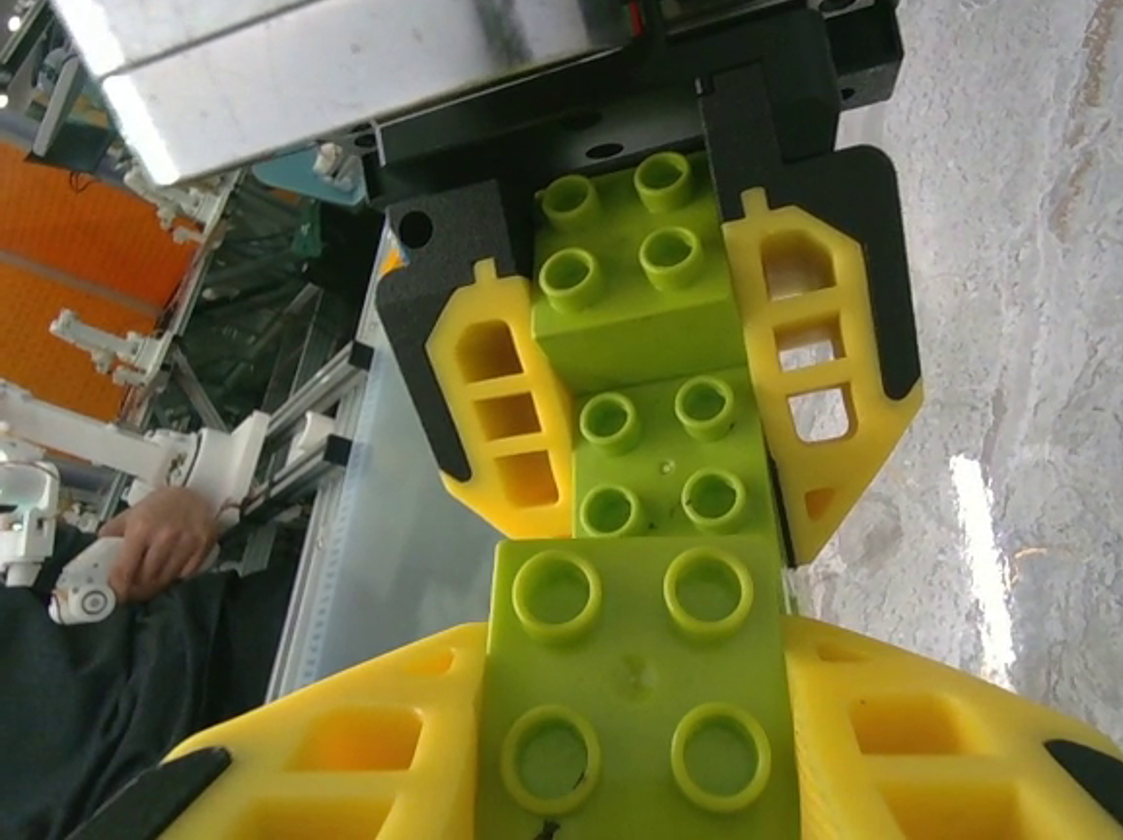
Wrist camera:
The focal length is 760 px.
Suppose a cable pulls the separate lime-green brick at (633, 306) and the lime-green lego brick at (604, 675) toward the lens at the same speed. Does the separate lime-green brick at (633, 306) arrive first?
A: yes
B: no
B: no

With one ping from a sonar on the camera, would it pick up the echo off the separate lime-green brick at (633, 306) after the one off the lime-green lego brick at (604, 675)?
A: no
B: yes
B: yes

